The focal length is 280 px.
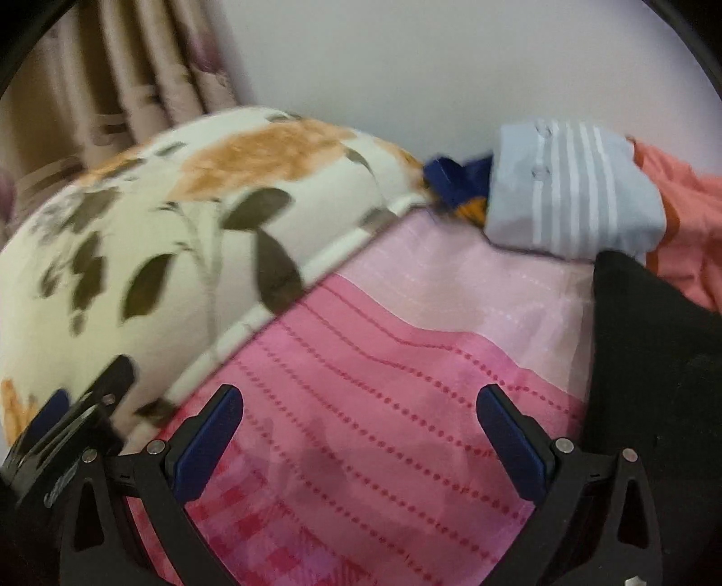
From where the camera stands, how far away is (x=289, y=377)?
15.8cm

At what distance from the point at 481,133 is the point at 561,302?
10.69 inches

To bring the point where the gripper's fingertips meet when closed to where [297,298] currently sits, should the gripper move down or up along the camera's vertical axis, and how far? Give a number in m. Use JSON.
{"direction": "up", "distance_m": 0.044}

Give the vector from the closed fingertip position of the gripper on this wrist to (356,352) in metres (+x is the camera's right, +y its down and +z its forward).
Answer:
(-0.004, -0.012, 0.030)

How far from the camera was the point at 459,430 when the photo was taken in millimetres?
117

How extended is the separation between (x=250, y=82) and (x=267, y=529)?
2.316 feet

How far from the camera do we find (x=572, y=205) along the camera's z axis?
16.6cm

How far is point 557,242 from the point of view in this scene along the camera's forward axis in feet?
0.599

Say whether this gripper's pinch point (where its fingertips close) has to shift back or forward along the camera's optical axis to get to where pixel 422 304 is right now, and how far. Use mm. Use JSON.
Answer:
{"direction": "forward", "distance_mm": 42}

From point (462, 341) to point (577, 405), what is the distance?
76 mm

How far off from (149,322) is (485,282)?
23.0 cm

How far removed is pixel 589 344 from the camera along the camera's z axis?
0.127 meters

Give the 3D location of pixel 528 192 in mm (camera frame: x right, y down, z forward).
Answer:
(139, -97, 188)

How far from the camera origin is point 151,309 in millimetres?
152

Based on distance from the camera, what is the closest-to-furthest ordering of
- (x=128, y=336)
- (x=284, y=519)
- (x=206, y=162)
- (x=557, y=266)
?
(x=284, y=519) < (x=128, y=336) < (x=557, y=266) < (x=206, y=162)

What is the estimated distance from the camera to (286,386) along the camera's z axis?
15.4 cm

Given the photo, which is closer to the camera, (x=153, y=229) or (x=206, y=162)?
(x=153, y=229)

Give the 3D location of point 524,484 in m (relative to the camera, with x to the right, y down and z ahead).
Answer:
(0.050, 0.054, 0.063)

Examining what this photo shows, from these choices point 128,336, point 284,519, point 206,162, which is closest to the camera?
point 284,519

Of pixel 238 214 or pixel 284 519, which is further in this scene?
pixel 238 214

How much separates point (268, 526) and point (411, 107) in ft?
1.545

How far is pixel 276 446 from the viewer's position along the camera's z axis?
0.131 meters

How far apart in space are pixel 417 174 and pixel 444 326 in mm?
165

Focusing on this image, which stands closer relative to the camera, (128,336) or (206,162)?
(128,336)

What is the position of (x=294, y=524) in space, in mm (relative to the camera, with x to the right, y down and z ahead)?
(-32, 102, 102)

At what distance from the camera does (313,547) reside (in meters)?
0.093

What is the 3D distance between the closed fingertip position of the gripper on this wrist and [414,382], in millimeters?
28
